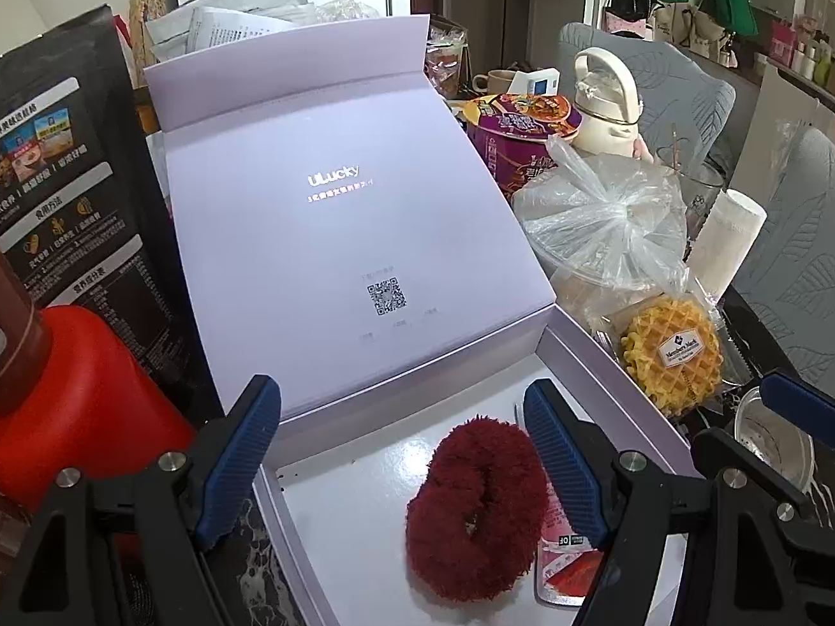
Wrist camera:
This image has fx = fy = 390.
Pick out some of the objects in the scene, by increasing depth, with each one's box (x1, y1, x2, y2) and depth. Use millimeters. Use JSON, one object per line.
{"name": "red fuzzy scrunchie", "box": [406, 417, 547, 602], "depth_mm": 164}
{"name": "pink packet", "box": [515, 406, 603, 607], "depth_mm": 165}
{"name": "round waffle cookie", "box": [622, 296, 723, 416], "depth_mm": 222}
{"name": "clear plastic bag", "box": [513, 136, 687, 325], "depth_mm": 250}
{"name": "white paper roll", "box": [687, 189, 767, 302], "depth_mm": 276}
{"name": "clear plastic cup", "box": [656, 145, 725, 241], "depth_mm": 283}
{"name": "white kettle", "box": [573, 47, 643, 157], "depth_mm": 356}

